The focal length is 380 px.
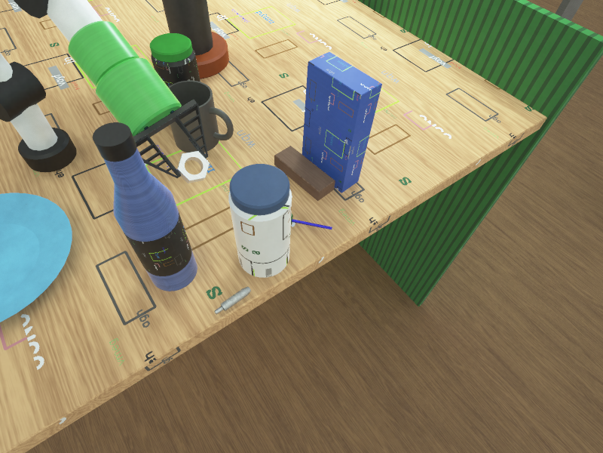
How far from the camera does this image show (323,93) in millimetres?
500

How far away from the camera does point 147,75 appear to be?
15.88 inches

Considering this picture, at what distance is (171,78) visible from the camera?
0.60 meters

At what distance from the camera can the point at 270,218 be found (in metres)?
0.40

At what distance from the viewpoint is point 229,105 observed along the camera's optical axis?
2.329 ft

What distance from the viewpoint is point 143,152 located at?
42.5 cm

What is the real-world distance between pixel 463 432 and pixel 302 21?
4.177 ft

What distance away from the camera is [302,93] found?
74.1 cm

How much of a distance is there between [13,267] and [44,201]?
100 mm

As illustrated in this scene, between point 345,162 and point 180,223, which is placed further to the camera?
point 345,162

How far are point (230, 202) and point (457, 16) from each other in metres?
0.69

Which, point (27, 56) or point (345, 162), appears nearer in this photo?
point (345, 162)

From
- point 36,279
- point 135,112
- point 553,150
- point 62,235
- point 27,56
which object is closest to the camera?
point 135,112

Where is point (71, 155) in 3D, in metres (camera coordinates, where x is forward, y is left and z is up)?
(0.599, 0.363, 0.111)

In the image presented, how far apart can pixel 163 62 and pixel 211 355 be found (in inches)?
39.00

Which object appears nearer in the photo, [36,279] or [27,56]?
[36,279]

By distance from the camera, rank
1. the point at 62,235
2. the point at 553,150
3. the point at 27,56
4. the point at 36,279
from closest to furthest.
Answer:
1. the point at 36,279
2. the point at 62,235
3. the point at 27,56
4. the point at 553,150

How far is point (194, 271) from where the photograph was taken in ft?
1.61

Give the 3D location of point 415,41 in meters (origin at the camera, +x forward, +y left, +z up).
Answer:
(0.877, -0.264, 0.426)

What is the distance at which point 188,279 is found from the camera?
1.587ft

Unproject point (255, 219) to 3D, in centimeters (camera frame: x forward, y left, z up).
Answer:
(39.6, 4.8, 0.7)

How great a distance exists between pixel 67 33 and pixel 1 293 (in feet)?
1.05

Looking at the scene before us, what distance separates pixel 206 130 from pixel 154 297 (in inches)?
10.82
